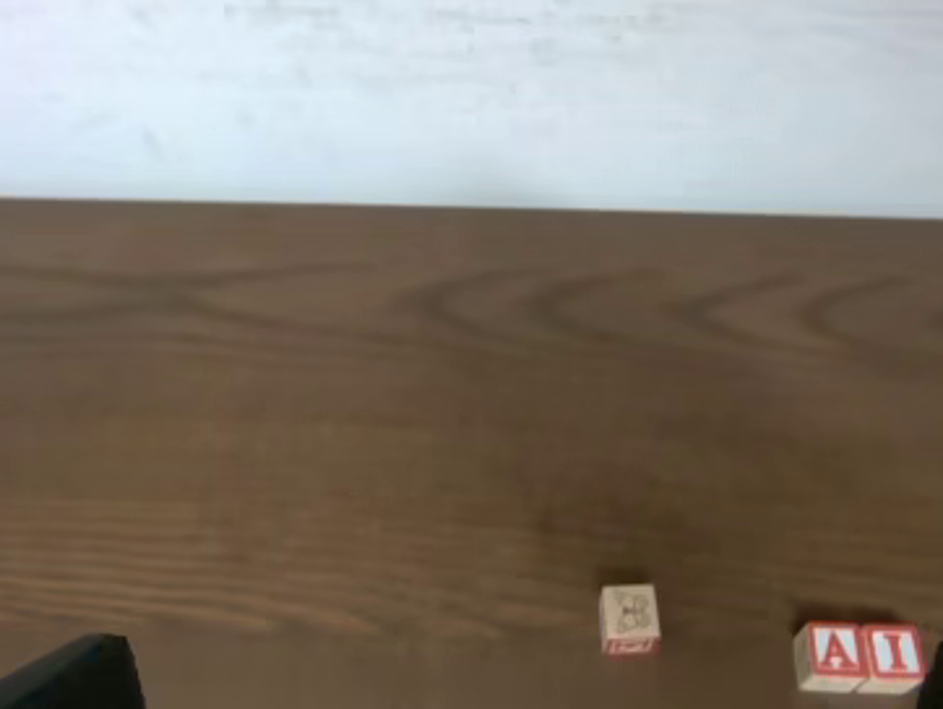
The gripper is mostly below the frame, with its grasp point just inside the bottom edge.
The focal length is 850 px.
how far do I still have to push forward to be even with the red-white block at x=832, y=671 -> That'd be 11 inches.
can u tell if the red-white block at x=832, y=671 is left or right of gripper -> Right, that's it.
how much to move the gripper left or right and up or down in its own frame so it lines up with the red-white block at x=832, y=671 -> Move the gripper 7 inches to the right and 11 inches down.
